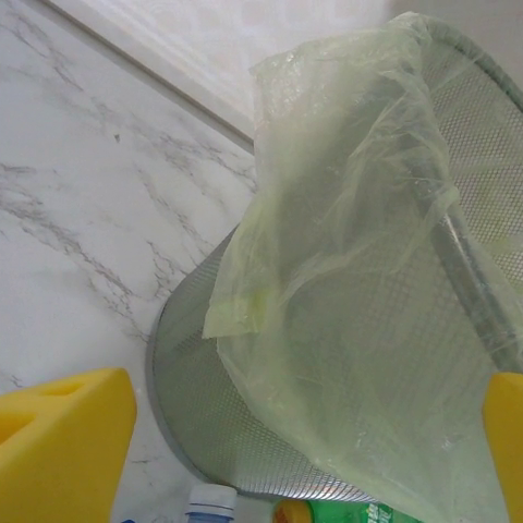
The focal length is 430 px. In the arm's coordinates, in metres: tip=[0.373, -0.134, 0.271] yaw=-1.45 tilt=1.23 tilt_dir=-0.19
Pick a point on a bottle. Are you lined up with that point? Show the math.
Bottle: pixel (213, 501)
Going straight down, the gripper lands at: (34, 486)
Gap right in the image: about 0.102 m
Gap up in the image: about -0.004 m
Image right, in the arm's axes = (cos(yaw), sin(yaw)) = (cos(-1.45), sin(-1.45)) = (0.121, -0.993)
Image up, in the arm's axes = (-sin(yaw), cos(yaw)) = (0.993, 0.121)
Move = gap right * image right + gap up * image up = 0.102 * (0.121, -0.993) + (-0.004) * (0.993, 0.121) = (0.008, -0.102) m
Target = tip + move = (0.373, -0.134) + (0.008, -0.102) = (0.381, -0.236) m
Length of the move = sqrt(0.008^2 + (-0.102)^2) = 0.102 m
Lined up (within 0.02 m)? 0.102 >= 0.02, so no
